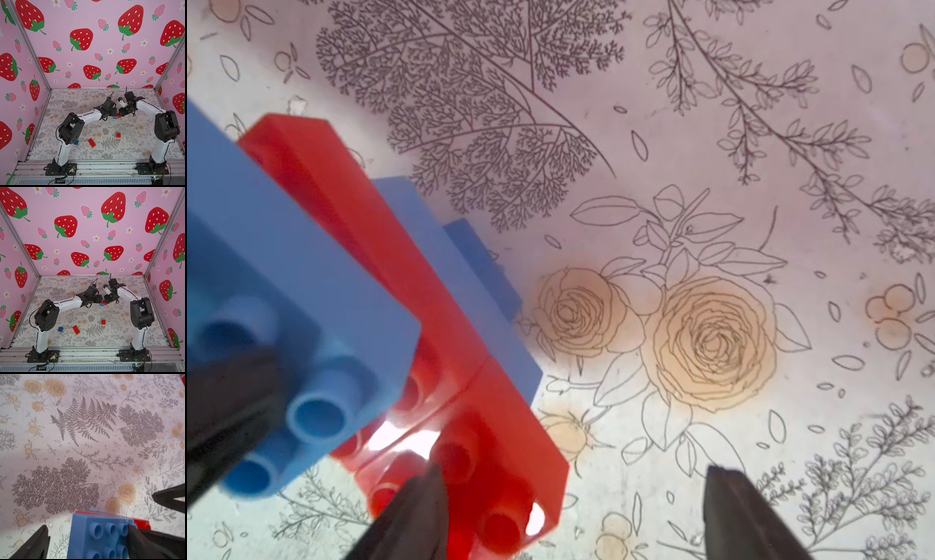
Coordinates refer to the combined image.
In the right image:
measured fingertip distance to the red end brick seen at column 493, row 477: 2 cm
